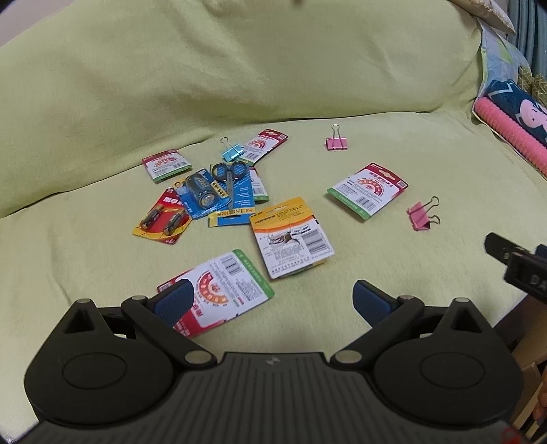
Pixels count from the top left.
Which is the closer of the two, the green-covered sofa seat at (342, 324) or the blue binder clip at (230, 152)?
green-covered sofa seat

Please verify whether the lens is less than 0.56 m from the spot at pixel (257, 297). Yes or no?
yes

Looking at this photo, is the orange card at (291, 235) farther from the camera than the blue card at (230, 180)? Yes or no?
no

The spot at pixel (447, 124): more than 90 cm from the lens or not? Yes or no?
no

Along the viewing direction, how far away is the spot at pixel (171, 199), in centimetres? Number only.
41.2

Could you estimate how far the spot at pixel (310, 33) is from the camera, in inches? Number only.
18.7

